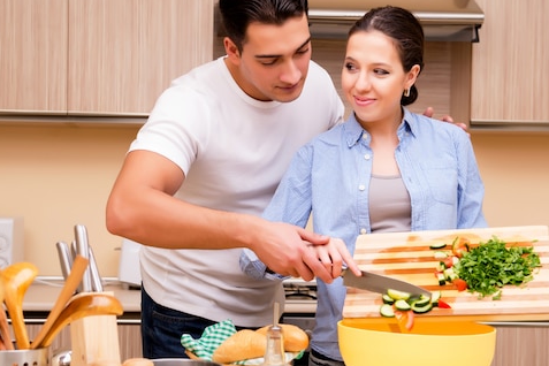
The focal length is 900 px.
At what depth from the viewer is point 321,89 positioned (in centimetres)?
224

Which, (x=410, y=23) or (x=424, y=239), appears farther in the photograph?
(x=410, y=23)

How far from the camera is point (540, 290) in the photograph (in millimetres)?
1582

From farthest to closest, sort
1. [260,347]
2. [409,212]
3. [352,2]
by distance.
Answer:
[352,2], [409,212], [260,347]

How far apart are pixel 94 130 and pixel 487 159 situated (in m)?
1.56

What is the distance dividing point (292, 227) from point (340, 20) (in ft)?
5.18

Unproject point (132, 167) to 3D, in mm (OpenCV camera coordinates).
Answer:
(-284, -31, 1804)

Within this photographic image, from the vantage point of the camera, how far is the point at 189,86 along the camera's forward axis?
2.08 meters

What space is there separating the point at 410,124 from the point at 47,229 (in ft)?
6.23

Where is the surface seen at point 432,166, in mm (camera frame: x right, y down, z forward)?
(347, -37, 1991)

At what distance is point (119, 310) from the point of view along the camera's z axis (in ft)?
4.17

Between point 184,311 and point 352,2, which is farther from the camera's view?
point 352,2

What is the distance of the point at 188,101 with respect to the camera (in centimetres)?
202

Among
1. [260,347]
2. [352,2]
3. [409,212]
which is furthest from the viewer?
[352,2]

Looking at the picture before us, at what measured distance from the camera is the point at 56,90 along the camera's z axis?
315 cm

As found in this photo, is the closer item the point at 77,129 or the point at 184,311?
the point at 184,311

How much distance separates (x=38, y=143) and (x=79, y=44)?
1.77ft

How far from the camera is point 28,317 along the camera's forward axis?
2.87 m

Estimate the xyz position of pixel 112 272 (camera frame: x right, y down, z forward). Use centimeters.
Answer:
(-63, 35, 351)

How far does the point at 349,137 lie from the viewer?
204 centimetres

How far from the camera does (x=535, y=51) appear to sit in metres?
3.27

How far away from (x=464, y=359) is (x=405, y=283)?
6.3 inches

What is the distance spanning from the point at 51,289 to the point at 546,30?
2.01 m
